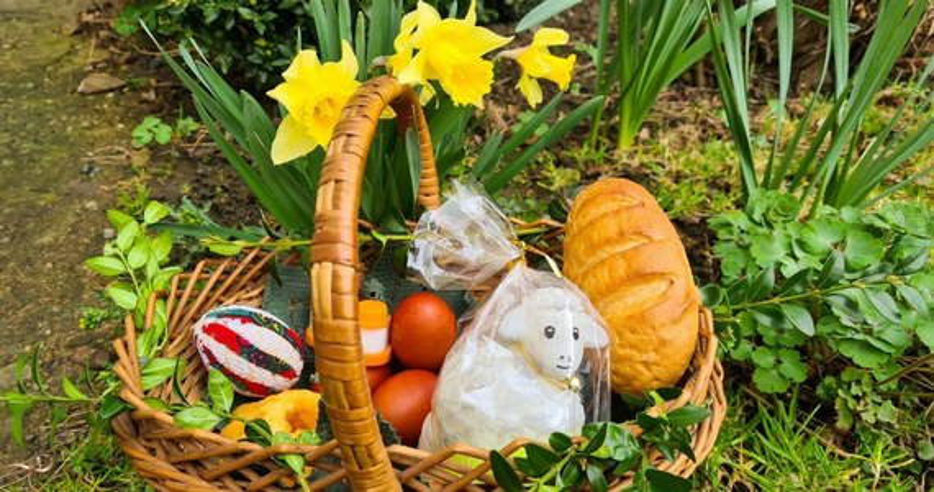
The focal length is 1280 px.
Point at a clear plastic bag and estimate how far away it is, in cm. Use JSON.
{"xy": [521, 366], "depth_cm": 75.0}
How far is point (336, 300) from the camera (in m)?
0.63
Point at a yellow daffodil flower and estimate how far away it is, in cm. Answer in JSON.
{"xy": [312, 102], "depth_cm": 74.5}
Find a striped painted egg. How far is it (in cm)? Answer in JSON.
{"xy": [249, 348], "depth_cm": 77.7}
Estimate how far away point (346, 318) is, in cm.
63.2
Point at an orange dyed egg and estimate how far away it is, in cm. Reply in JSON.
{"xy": [407, 402], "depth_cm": 77.9}
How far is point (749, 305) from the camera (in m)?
0.84
